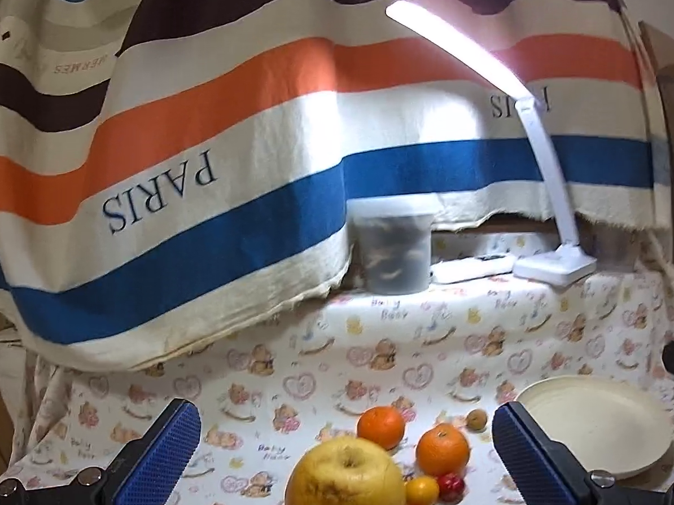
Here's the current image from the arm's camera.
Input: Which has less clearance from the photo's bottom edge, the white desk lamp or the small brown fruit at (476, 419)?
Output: the small brown fruit
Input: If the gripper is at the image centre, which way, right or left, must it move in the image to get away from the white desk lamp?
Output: left
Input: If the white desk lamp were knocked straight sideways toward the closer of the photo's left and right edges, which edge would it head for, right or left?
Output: right
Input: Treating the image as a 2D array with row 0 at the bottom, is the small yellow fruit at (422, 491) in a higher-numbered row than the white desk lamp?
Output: no
